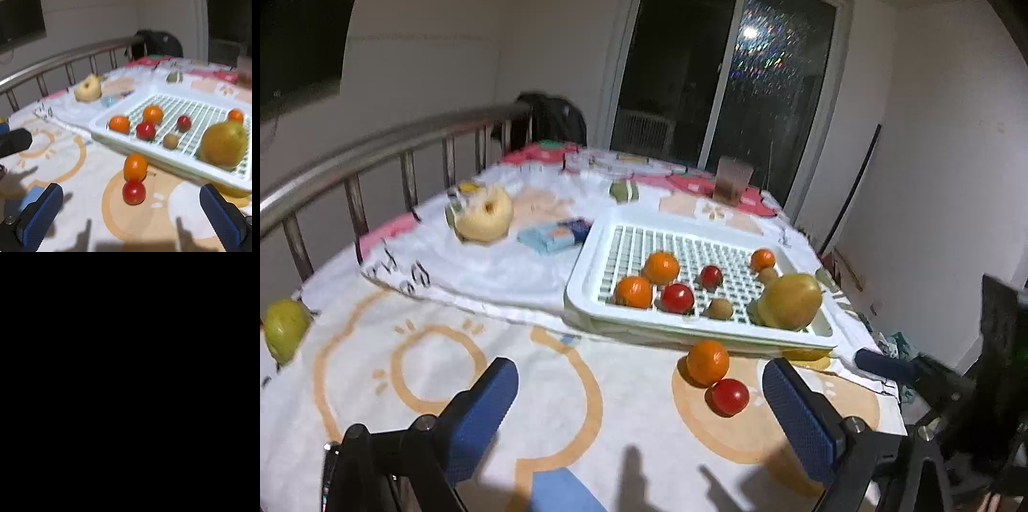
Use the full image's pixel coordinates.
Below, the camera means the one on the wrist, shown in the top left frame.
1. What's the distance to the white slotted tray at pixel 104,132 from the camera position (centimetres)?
About 28.2 centimetres.
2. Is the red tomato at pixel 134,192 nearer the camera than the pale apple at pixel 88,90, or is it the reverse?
The red tomato.
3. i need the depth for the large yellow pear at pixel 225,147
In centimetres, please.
About 18.3 centimetres.
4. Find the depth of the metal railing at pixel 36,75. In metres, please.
About 0.569 metres.
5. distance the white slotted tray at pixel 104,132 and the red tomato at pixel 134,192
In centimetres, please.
About 12.3 centimetres.
